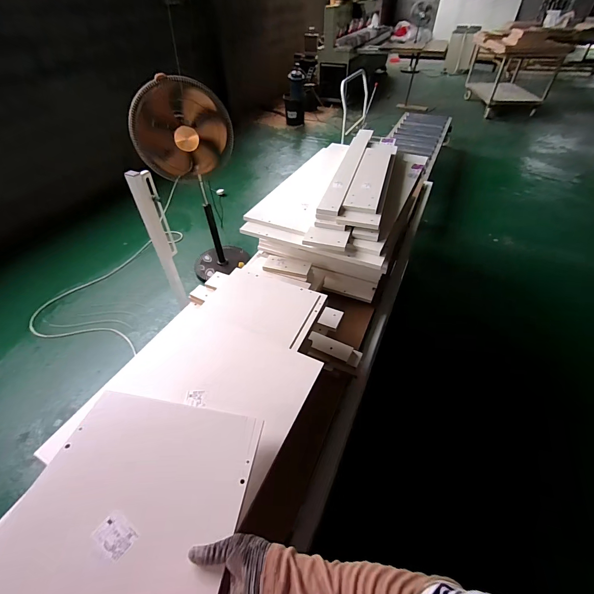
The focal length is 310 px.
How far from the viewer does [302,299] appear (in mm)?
948

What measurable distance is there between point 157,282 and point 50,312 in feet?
2.162

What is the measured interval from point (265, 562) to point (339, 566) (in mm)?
97

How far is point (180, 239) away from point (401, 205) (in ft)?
6.411

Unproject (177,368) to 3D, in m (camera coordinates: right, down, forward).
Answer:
(-0.326, 0.193, 0.840)

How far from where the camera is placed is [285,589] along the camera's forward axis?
383 millimetres

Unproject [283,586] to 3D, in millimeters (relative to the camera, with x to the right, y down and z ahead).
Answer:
(-17, 361, 384)

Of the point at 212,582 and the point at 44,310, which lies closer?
the point at 212,582

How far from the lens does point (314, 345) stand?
3.157 feet

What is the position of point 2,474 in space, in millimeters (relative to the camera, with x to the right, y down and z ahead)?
(-1301, 782, 1377)

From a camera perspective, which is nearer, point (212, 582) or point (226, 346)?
point (212, 582)

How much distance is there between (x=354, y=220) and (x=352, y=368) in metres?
0.506

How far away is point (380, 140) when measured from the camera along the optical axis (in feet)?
5.492

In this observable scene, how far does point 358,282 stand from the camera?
1.215 meters

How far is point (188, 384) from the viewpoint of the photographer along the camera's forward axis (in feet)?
2.783

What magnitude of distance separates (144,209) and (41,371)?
1.192m

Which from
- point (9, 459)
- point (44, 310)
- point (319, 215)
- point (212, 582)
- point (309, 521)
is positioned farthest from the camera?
point (44, 310)

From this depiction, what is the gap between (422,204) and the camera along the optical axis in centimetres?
193.2

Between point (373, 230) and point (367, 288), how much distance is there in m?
0.257

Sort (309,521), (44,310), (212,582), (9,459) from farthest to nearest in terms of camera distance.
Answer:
(44,310), (9,459), (309,521), (212,582)

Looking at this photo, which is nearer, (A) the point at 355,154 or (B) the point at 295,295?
(B) the point at 295,295

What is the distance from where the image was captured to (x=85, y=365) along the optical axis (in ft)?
5.591

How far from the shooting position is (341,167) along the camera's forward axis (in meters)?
1.340
